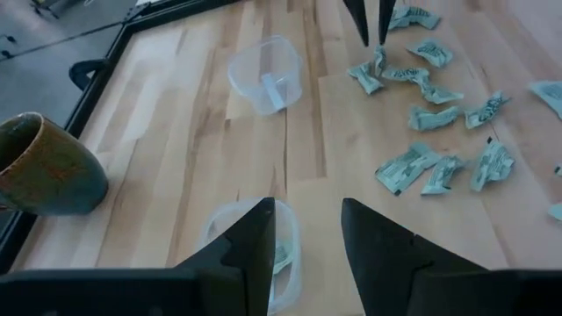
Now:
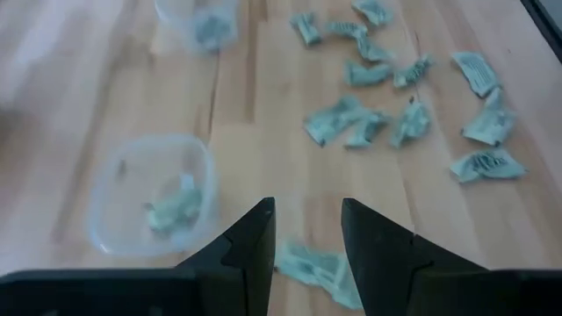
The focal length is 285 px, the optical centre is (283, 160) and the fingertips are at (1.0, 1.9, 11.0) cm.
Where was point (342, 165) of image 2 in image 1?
[422, 214]
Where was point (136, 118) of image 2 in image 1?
[220, 181]
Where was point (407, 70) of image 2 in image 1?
[480, 109]
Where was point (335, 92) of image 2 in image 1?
[403, 140]
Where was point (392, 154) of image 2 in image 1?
[476, 199]
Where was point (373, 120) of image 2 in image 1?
[449, 165]
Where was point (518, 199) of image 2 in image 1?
out of view
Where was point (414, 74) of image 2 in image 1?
[487, 112]
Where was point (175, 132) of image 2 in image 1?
[254, 194]
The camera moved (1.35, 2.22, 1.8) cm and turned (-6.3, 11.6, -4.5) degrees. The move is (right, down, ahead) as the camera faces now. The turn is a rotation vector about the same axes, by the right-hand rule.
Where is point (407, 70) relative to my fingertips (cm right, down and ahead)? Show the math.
In image 1: (480, 109)
Lens distortion: small
Corrected for the turn = (480, 109) rotated by (6.3, -11.6, 4.5) degrees = (412, 96)
Parallax in y = 96 - 70 = 26 px
Pixels from centre = 96 - 160 = -64 px
Depth = (focal length * move down - pixels from centre * move ahead) / parallax = (285 * 2.22 - (-64) * 1.8) / 26 = (632.7 - (-115.2)) / 26 = 747.9 / 26 = 28.8 cm
Right of the camera: about 12.7 cm
Down from the camera: about -9.2 cm
Offset = (right, down, depth) - fingertips = (12.7, -9.2, 28.8) - (1.0, 1.9, 11.0) = (11.7, -11.1, 17.8) cm
Would the fingertips close on that exact spot? no
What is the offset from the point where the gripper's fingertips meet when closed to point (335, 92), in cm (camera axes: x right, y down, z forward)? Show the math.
In image 1: (403, 140)
Lens distortion: small
Corrected for the turn = (403, 140) rotated by (6.3, -11.6, 4.5) degrees = (343, 117)
Parallax in y = 117 - 92 = 25 px
Pixels from centre = 117 - 160 = -43 px
Depth = (focal length * move down - pixels from centre * move ahead) / parallax = (285 * 2.22 - (-43) * 1.8) / 25 = (632.7 - (-77.4)) / 25 = 710.1 / 25 = 28.4 cm
Right of the camera = (x - centre x) * depth / focal length = (335 - 283) * 28.4 / 285 = 5.2 cm
Down from the camera = (y - centre y) * depth / focal length = (92 - 160) * 28.4 / 285 = -6.8 cm
Offset = (right, down, depth) - fingertips = (5.2, -6.8, 28.4) - (1.0, 1.9, 11.0) = (4.2, -8.7, 17.4) cm
Would the fingertips close on that exact spot? no
